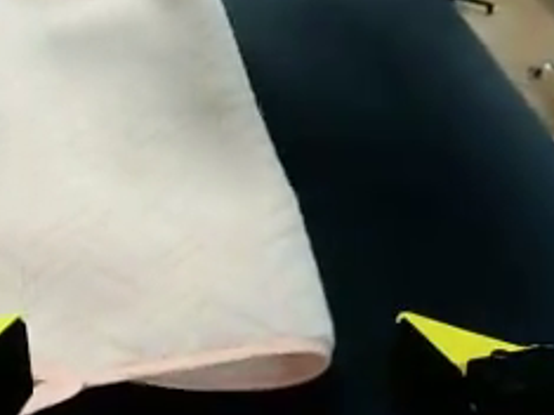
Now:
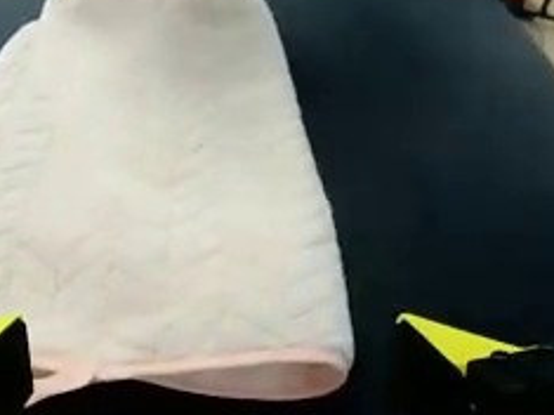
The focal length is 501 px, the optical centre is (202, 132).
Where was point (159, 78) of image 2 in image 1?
[109, 64]
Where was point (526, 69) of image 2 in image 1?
[470, 58]
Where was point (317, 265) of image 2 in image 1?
[290, 255]
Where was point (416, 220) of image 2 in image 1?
[371, 205]
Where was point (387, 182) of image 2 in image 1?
[341, 168]
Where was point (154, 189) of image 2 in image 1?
[117, 181]
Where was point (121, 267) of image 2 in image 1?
[94, 265]
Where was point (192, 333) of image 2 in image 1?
[178, 330]
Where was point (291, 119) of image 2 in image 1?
[247, 106]
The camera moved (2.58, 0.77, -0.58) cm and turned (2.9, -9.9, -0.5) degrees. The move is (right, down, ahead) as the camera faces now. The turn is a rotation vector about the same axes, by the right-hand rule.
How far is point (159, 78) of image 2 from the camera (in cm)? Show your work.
Match in image 1: (109, 64)
Lens distortion: small
Corrected for the turn = (109, 64) rotated by (-2.9, 9.9, 0.5) degrees = (197, 90)
Parallax in x = 197 − 159 = 38 px
Pixels from centre = 197 − 202 = -5 px
Depth = (focal length × move right − pixels from centre × move ahead) / parallax = (501 × 2.58 − (-5) × (-0.58)) / 38 = (1292.58 − 2.9) / 38 = 1289.68 / 38 = 33.9 cm
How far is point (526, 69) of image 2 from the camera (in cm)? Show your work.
Match in image 1: (470, 58)
Lens distortion: too large to triangulate
Depth ≈ 39.0 cm
